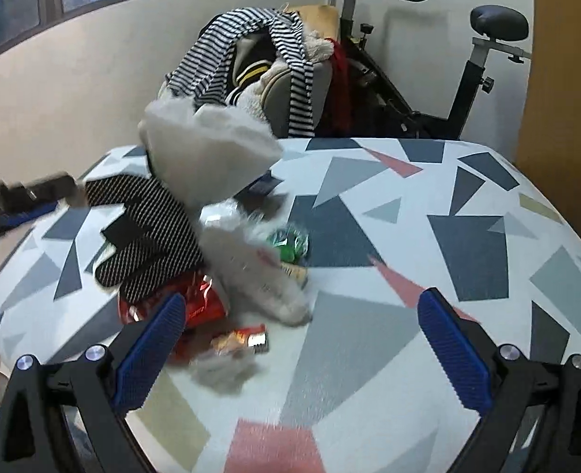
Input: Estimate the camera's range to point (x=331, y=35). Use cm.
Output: 79.2
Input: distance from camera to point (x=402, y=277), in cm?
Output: 27.7
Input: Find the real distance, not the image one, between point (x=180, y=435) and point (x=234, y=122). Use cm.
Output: 24.5
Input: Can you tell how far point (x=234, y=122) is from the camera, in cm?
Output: 19.5
